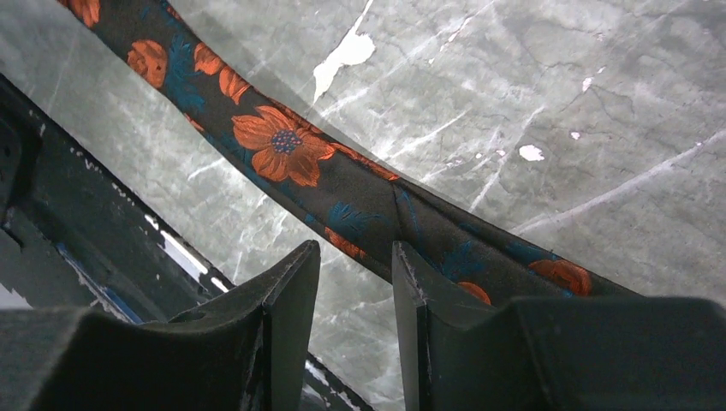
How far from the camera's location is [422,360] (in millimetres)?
68

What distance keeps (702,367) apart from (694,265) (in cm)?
12.5

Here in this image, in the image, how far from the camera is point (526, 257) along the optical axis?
13.4 cm

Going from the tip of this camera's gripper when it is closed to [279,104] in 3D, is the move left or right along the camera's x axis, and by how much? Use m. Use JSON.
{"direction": "left", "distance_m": 0.034}

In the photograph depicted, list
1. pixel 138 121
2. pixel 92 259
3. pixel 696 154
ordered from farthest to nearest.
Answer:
pixel 92 259, pixel 138 121, pixel 696 154

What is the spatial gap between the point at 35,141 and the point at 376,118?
0.704 feet

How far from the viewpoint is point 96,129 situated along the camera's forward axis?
0.675 ft

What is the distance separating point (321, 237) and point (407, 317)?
0.282ft

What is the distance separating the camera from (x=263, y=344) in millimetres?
73

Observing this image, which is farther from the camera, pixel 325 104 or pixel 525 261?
pixel 325 104

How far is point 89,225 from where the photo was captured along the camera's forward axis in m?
0.217

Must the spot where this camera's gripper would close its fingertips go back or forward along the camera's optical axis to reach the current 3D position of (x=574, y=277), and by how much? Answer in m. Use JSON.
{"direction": "back", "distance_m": 0.020}

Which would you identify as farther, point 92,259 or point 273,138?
point 92,259

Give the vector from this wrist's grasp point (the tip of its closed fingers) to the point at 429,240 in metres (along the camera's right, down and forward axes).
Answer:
(0.029, -0.005, -0.006)

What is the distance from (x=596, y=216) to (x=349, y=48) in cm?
11.3

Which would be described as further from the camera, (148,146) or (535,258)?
(148,146)

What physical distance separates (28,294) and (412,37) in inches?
11.51

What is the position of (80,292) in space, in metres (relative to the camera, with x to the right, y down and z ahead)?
(-0.179, 0.055, 0.227)

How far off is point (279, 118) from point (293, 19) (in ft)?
0.139

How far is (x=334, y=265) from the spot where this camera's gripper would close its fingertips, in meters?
0.024

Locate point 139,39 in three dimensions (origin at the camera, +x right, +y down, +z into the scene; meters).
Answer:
(-0.110, -0.079, 0.176)

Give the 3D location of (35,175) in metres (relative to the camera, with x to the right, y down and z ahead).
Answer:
(-0.206, -0.018, 0.226)

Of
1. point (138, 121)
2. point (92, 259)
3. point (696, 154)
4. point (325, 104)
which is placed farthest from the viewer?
point (92, 259)

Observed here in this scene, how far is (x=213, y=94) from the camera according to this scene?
0.167m

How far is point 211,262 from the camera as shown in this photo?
0.193 metres

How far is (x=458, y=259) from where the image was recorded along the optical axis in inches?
5.49

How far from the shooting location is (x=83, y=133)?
21.0 centimetres
